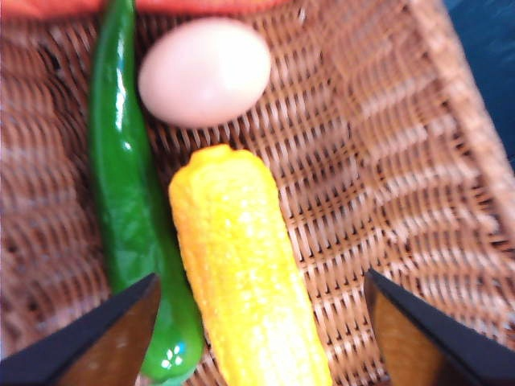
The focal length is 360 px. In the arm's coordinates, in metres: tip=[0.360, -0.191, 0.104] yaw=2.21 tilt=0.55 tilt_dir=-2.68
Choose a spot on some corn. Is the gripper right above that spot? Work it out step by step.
Corn: pixel (241, 281)
Spot straight below the gripper: (260, 278)
Error right in the image ~ -0.008 m
Error up in the image ~ -0.002 m
Image right, in the arm's axes = (cos(yaw), sin(yaw)) = (cos(2.21), sin(2.21)) = (-0.597, 0.803)
Image up, in the arm's axes = (-sin(yaw), cos(yaw)) = (-0.803, -0.597)
Move = error right * image right + error up * image up = -0.008 * (-0.597, 0.803) + (-0.002) * (-0.803, -0.597) = (0.006, -0.005) m
Goal = tip + move = (0.360, -0.191) + (0.006, -0.005) = (0.366, -0.196) m
Length of the move = sqrt(0.006**2 + (-0.005)**2) = 0.008 m
Lined up (within 0.02 m)? 0.008 < 0.02, so yes
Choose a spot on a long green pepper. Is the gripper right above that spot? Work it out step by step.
Long green pepper: pixel (121, 185)
Spot straight below the gripper: (260, 278)
Error right in the image ~ -0.059 m
Error up in the image ~ 0.039 m
Image right, in the arm's axes = (cos(yaw), sin(yaw)) = (cos(2.21), sin(2.21)) = (-0.597, 0.803)
Image up, in the arm's axes = (-sin(yaw), cos(yaw)) = (-0.803, -0.597)
Move = error right * image right + error up * image up = -0.059 * (-0.597, 0.803) + 0.039 * (-0.803, -0.597) = (0.004, -0.071) m
Goal = tip + move = (0.360, -0.191) + (0.004, -0.071) = (0.364, -0.262) m
Length of the move = sqrt(0.004**2 + (-0.071)**2) = 0.071 m
Lined up (within 0.02 m)? 0.071 >= 0.02, so no
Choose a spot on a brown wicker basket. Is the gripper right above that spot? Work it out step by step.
Brown wicker basket: pixel (386, 200)
Spot straight below the gripper: (260, 278)
Error right in the image ~ 0.073 m
Error up in the image ~ 0.039 m
Image right, in the arm's axes = (cos(yaw), sin(yaw)) = (cos(2.21), sin(2.21)) = (-0.597, 0.803)
Image up, in the arm's axes = (-sin(yaw), cos(yaw)) = (-0.803, -0.597)
Move = error right * image right + error up * image up = 0.073 * (-0.597, 0.803) + 0.039 * (-0.803, -0.597) = (-0.075, 0.035) m
Goal = tip + move = (0.360, -0.191) + (-0.075, 0.035) = (0.285, -0.156) m
Length of the move = sqrt((-0.075)**2 + 0.035**2) = 0.083 m
Lined up (within 0.02 m)? 0.083 >= 0.02, so no
